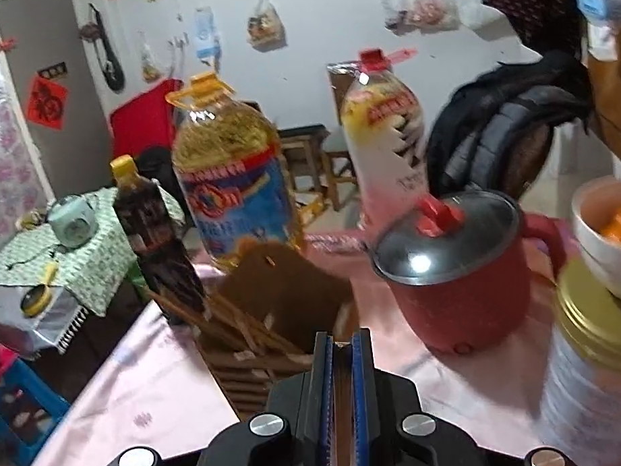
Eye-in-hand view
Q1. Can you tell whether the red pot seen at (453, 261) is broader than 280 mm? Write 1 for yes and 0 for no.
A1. 0

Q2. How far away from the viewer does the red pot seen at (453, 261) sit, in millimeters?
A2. About 386 mm

